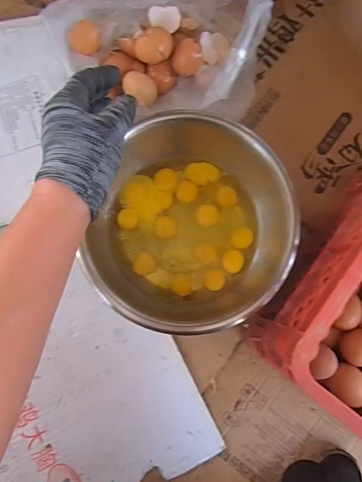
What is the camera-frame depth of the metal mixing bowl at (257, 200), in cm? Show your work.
Edges: (189, 110), (189, 335)
Actual size across the line of sight ~ 28.5 cm
Size in the image = 335 - 110 = 225 px
Focal length ~ 370 px
Depth = focal length * actual size / size in the image = 370 * 28.5 / 225 = 46.9 cm
